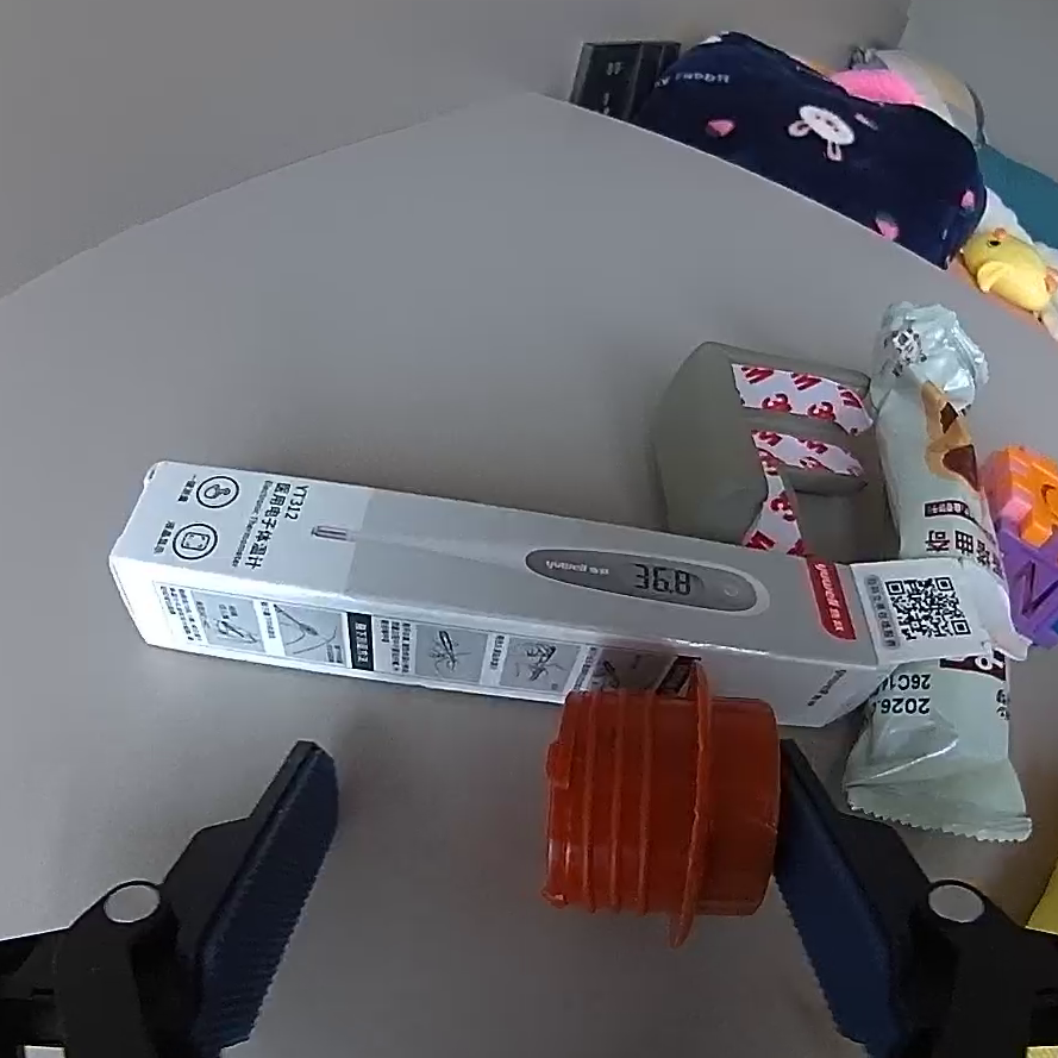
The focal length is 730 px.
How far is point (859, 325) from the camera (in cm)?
28.1
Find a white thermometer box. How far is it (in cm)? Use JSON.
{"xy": [231, 563], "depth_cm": 11.5}
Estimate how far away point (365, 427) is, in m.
0.180
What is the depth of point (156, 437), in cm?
16.4
